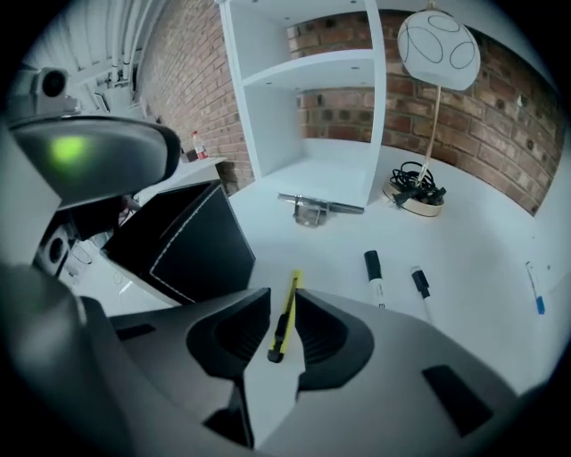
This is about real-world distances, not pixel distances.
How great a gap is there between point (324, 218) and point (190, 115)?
1352 mm

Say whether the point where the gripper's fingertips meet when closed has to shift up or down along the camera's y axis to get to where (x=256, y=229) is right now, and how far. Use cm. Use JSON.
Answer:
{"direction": "up", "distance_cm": 4.3}

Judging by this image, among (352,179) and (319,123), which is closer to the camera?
(352,179)

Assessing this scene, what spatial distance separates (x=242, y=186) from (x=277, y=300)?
3.252ft

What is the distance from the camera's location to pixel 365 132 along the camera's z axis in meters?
0.36

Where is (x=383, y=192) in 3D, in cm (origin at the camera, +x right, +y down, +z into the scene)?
(22.7, -7.2, 26.5)

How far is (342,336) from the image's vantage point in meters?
0.05

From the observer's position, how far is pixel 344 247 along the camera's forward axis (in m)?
0.18

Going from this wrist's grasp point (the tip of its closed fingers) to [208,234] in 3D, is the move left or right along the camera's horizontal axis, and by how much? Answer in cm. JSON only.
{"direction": "left", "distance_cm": 4.6}

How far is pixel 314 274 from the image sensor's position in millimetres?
154

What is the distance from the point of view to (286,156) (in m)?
0.42

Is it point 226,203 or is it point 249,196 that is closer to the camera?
point 226,203

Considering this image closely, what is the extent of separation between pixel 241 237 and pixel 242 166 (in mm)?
855

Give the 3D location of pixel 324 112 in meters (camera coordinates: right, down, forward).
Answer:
(0.144, -0.406, 0.395)

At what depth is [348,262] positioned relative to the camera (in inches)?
6.24

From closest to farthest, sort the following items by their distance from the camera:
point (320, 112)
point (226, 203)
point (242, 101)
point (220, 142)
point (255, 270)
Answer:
point (226, 203)
point (255, 270)
point (242, 101)
point (320, 112)
point (220, 142)

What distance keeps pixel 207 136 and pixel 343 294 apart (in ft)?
4.05

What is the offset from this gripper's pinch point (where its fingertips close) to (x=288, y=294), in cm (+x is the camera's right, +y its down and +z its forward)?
(1.1, 2.6, 3.3)

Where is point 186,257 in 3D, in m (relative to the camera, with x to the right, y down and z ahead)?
(-0.057, 0.020, 0.066)

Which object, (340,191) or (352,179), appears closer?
(340,191)

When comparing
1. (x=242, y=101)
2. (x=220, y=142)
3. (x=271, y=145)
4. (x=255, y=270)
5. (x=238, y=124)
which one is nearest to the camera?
(x=255, y=270)

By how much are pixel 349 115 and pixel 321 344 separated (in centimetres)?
56.7

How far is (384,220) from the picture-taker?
204mm

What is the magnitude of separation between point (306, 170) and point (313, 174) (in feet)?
0.12

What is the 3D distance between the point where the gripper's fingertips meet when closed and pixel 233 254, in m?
0.05

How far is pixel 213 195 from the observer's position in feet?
0.30

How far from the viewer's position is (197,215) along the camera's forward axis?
0.249 feet
